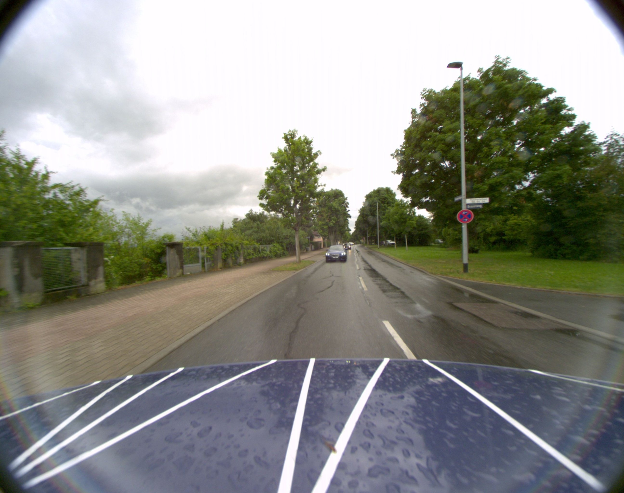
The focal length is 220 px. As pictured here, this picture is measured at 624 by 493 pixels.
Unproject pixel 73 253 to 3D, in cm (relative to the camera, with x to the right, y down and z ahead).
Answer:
(-671, 12, 612)

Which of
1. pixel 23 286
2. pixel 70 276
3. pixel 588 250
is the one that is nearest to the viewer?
pixel 23 286

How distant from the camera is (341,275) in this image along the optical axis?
462 inches

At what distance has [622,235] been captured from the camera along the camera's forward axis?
31.7 ft

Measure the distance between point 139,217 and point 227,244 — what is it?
5.89 metres

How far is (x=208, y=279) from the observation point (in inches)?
407

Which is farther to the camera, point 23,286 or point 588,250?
point 588,250

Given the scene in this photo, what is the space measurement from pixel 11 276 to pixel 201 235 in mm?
11699

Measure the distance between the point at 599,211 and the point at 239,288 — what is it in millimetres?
16430

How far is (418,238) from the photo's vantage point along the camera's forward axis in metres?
50.5

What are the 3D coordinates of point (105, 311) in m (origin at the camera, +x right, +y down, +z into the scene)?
(-5.13, 1.55, 5.41)

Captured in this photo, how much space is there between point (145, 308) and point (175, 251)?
492 centimetres

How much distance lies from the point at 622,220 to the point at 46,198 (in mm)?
24167

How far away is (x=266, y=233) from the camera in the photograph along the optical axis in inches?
981

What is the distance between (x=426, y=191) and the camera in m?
11.6

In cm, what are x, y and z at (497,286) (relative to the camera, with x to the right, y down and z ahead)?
(630, 127, 747)

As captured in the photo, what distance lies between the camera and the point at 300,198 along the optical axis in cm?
1526

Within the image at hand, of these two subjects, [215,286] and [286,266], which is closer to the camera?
[215,286]

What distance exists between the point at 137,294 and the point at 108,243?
4.10 m

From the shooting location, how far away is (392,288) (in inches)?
324

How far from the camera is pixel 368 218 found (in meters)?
43.5

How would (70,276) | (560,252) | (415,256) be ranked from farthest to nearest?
1. (415,256)
2. (560,252)
3. (70,276)

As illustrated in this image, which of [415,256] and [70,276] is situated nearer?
[70,276]
